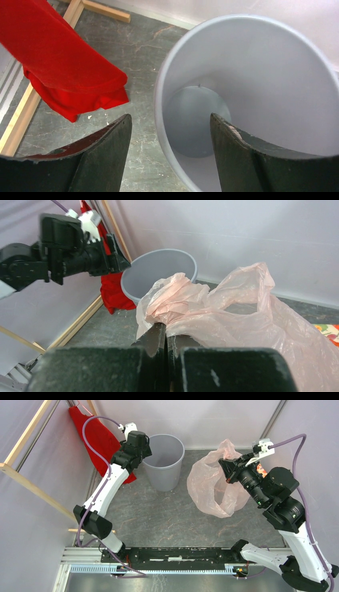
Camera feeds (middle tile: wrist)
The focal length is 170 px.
I'd like the distance from the camera to point 69,303.
approx. 872 millimetres
Less than 300 millimetres between the lens and the orange floral cloth near 329,330? Write 1 for yes and 0 for no.
0
does point 268,217 sit further than 1000 millimetres away from the lens
Write 1 for yes and 0 for no.
0
